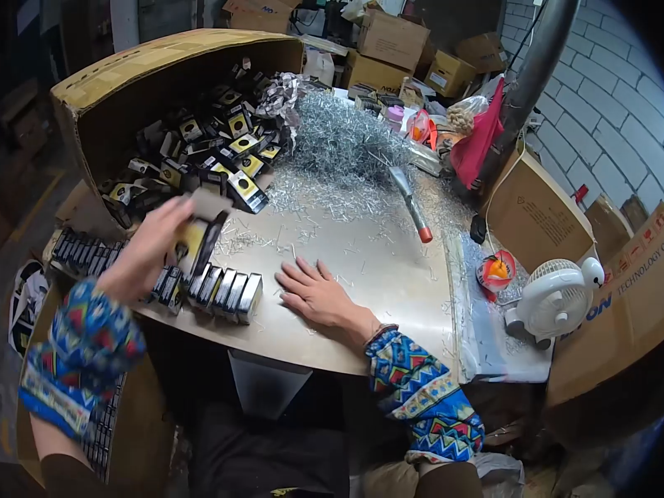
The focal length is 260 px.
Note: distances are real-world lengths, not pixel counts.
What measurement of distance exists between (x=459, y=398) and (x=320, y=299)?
0.911 feet

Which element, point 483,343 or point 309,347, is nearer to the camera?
point 309,347

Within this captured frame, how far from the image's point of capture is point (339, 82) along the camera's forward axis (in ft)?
6.775

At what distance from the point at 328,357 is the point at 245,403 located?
0.187 meters

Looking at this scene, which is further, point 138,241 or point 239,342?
point 239,342

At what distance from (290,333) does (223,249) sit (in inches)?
8.31

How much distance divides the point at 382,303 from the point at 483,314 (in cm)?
28.3

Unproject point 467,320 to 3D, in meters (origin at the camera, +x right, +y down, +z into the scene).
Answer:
(0.313, 0.161, 0.510)

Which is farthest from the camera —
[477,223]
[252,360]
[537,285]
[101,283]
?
[477,223]

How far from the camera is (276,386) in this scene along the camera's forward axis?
0.392m

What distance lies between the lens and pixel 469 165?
2.002ft

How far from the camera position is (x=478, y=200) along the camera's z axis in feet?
2.446

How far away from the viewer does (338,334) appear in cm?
42.4

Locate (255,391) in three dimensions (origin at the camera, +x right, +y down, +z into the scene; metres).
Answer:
(-0.132, 0.255, 0.390)

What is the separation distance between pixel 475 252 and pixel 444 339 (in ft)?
0.982

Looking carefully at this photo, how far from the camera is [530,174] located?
58.5 cm

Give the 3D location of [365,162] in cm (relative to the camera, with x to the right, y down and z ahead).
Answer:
(9.1, -22.9, 64.6)

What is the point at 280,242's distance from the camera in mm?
511

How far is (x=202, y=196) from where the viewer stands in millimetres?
272

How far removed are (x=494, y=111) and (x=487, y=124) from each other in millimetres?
46

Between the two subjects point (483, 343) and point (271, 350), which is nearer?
point (271, 350)

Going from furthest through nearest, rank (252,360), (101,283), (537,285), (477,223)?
1. (477,223)
2. (537,285)
3. (252,360)
4. (101,283)

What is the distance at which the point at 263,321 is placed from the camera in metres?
0.414
